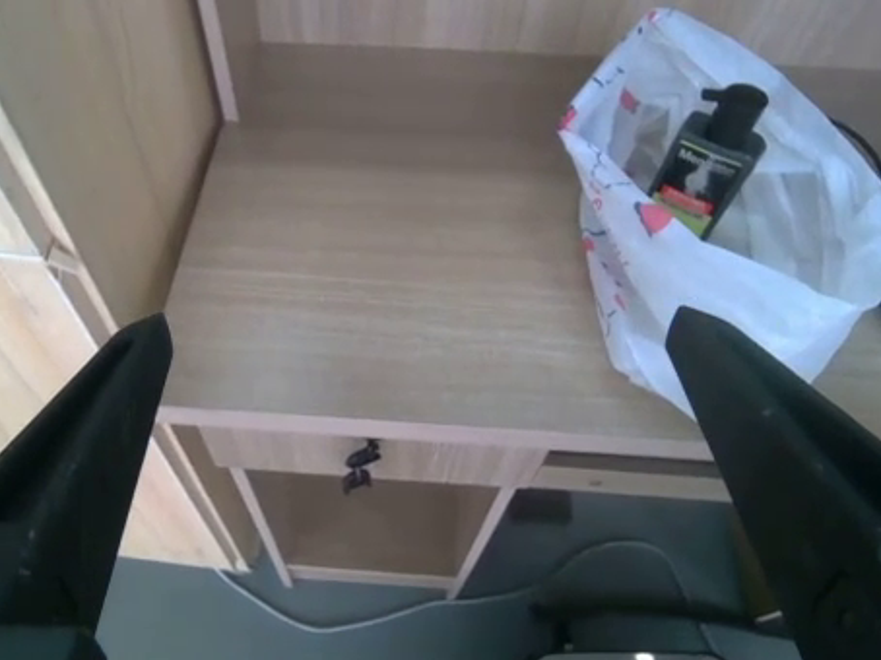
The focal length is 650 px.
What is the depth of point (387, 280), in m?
0.531
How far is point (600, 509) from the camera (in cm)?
116.5
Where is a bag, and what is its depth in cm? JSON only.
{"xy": [812, 195], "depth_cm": 53.3}
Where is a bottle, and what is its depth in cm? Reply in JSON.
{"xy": [717, 148], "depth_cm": 48.1}
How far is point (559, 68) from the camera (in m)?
0.695
